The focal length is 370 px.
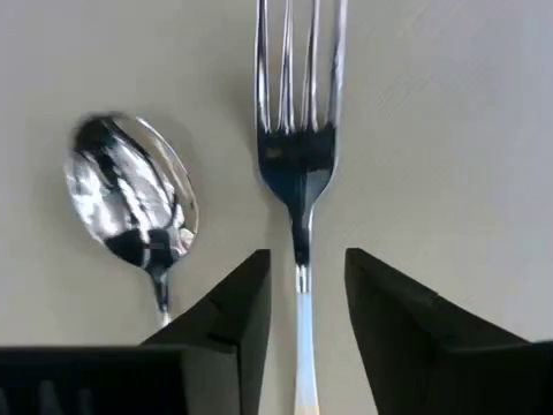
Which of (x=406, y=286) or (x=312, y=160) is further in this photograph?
(x=312, y=160)

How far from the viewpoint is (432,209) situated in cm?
13.0

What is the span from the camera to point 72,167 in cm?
10.1

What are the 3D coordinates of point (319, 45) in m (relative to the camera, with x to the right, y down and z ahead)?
(0.013, -0.048, 0.111)

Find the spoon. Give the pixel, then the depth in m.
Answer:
(131, 208), 0.107 m

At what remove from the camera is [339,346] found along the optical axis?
14.4 centimetres

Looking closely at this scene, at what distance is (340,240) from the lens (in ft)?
0.430

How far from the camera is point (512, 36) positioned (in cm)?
11.5

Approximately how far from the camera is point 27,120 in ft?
0.370

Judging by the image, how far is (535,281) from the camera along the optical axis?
14.1 cm

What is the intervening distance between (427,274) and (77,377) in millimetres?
127

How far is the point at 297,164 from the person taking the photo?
114 mm

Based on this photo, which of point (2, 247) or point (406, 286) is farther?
point (2, 247)

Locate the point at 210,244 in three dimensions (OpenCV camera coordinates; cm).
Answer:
(-2.2, 1.3, 12.8)

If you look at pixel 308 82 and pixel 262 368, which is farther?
pixel 308 82

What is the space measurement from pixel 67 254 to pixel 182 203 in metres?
0.047

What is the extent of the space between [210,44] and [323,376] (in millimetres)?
126

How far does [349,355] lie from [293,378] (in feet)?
0.078

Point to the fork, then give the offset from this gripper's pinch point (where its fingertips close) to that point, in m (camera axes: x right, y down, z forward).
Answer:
(297, 150), offset (-0.006, -0.035, 0.005)
